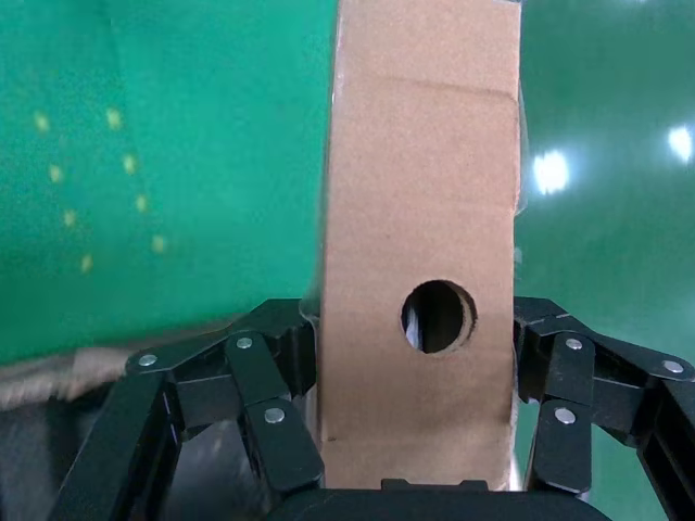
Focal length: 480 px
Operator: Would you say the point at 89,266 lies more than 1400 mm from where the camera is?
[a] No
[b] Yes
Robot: a
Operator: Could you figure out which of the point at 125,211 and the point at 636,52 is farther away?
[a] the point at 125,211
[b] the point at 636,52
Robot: b
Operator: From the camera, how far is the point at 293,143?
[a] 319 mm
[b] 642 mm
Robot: b
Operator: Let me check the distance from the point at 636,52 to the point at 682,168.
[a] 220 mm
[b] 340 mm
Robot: a
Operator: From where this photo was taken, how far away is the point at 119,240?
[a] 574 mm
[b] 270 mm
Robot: a
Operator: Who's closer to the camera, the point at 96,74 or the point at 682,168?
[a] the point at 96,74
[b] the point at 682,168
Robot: a
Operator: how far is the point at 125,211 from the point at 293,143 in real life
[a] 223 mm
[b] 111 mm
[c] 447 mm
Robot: a
